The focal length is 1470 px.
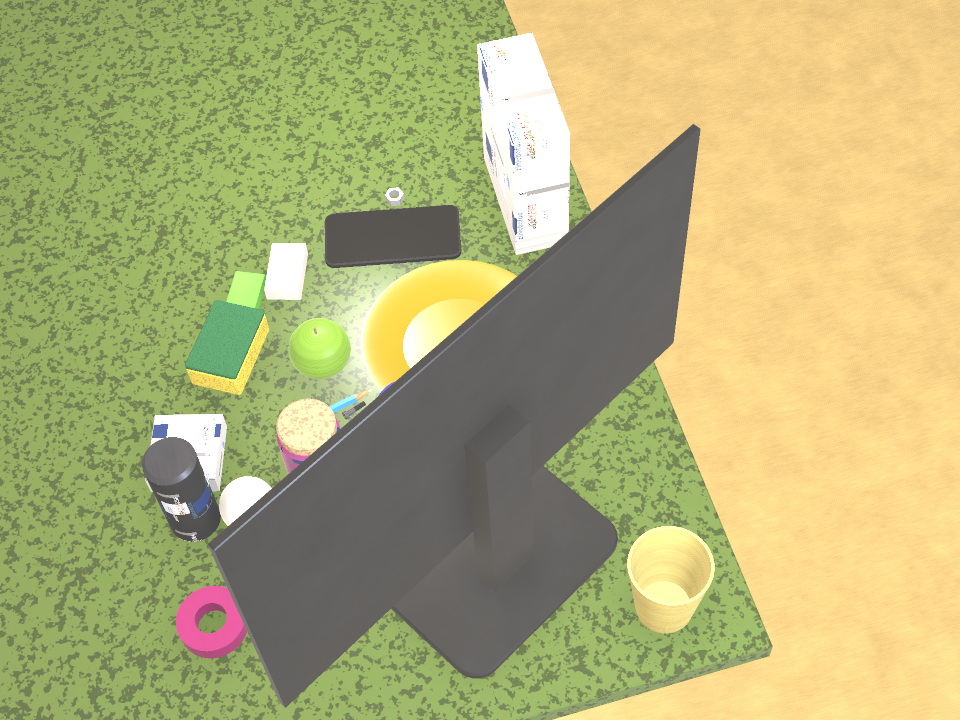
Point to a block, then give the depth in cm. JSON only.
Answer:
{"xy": [286, 271], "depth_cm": 168.0}

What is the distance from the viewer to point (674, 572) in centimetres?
145.9

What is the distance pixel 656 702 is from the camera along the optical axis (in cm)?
221.2

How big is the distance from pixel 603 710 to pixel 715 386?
0.603 m

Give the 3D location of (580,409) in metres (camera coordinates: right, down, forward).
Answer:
(0.097, 0.048, 1.416)

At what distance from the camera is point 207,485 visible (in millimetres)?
1475

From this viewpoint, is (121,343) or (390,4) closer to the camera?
(121,343)

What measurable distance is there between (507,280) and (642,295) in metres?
0.334

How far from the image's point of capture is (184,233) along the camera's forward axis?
174.2cm

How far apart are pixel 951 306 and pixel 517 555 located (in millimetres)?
1397

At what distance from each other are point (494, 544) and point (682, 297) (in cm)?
130.2

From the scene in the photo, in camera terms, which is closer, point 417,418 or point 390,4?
point 417,418

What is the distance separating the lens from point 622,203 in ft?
3.938

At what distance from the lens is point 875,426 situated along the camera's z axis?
2450mm

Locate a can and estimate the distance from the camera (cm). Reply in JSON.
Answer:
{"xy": [181, 488], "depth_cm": 142.6}

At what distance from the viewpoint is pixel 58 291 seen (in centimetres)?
170.4

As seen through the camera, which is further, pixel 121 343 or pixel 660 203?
pixel 121 343

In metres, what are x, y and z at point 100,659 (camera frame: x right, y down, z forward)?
(-0.376, 0.296, 1.460)

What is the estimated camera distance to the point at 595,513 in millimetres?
1512
